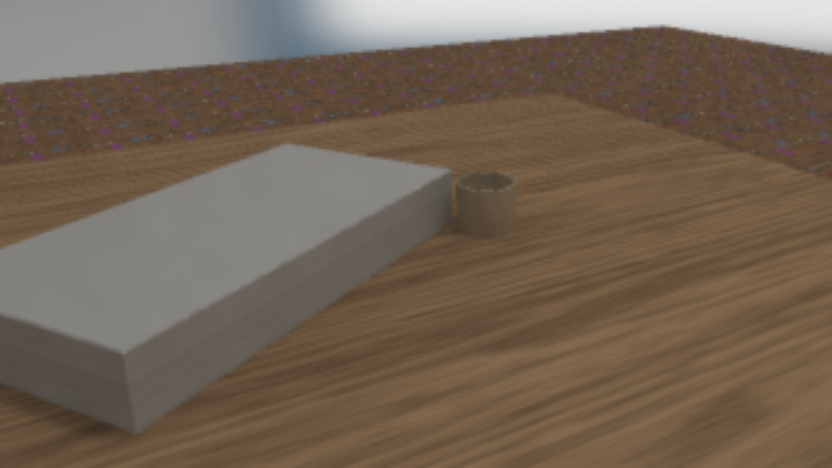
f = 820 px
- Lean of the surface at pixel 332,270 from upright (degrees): 0°
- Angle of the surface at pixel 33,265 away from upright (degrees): 90°
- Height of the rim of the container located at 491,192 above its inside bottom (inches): 1.0 in
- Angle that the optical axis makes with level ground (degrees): 22°
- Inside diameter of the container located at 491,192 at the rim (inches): 1.3 in
